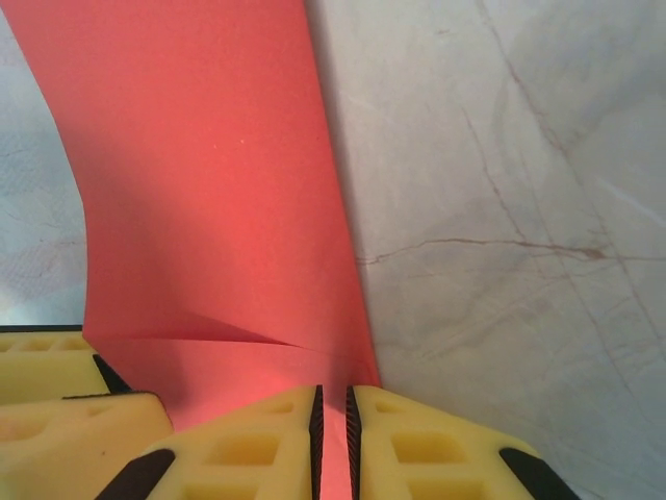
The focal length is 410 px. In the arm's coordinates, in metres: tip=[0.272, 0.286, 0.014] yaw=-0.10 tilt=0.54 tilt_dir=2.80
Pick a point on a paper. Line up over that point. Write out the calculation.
Paper: at (185, 106)
Spot straight below the gripper: (340, 399)
Gap right in the image ≈ -0.039 m
Gap up in the image ≈ 0.065 m
Image right, in the arm's axes = (cos(yaw), sin(yaw)) = (cos(-0.10), sin(-0.10)) = (0.995, -0.100)
Image up, in the arm's axes = (-sin(yaw), cos(yaw)) = (0.100, 0.995)
Move = gap right × image right + gap up × image up = -0.039 × (0.995, -0.100) + 0.065 × (0.100, 0.995) = (-0.032, 0.069) m
New position = tip + move = (0.272, 0.286) + (-0.032, 0.069) = (0.240, 0.355) m
Length of the move = √((-0.032)² + 0.069²) = 0.076 m
Lined up before the move (within 0.02 m)? 0.076 ≥ 0.02, so no
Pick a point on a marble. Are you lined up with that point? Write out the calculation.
Marble: at (497, 127)
Spot straight below the gripper: (340, 399)
Gap right in the image ≈ 0.028 m
Gap up in the image ≈ 0.061 m
Image right, in the arm's axes = (cos(yaw), sin(yaw)) = (cos(-0.10), sin(-0.10)) = (0.995, -0.100)
Image up, in the arm's axes = (-sin(yaw), cos(yaw)) = (0.100, 0.995)
Move = gap right × image right + gap up × image up = 0.028 × (0.995, -0.100) + 0.061 × (0.100, 0.995) = (0.034, 0.058) m
New position = tip + move = (0.272, 0.286) + (0.034, 0.058) = (0.306, 0.344) m
Length of the move = √(0.034² + 0.058²) = 0.067 m
Lined up (within 0.02 m)? 0.067 ≥ 0.02, so no
